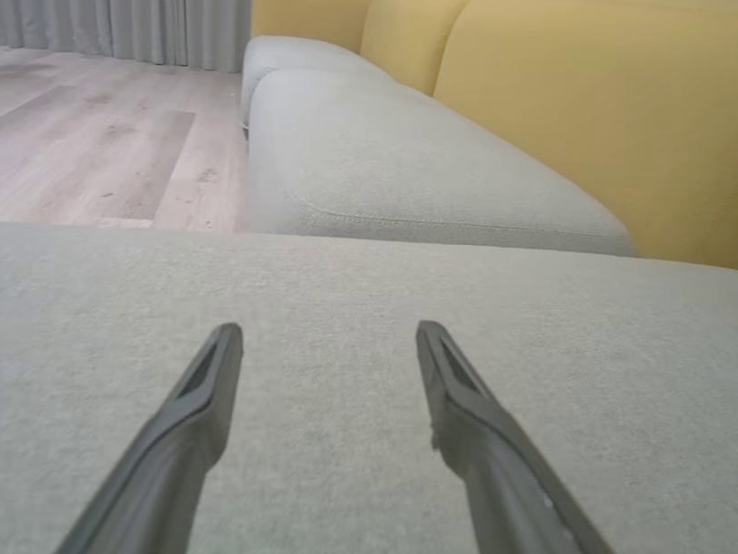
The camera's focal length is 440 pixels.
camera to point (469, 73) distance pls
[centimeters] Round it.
135 centimeters
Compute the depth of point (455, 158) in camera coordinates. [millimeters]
725 millimeters
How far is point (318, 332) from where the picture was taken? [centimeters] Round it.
26 centimeters
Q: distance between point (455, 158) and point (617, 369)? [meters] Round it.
0.51 meters
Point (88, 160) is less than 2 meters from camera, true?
yes
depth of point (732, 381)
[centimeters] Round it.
30 centimeters
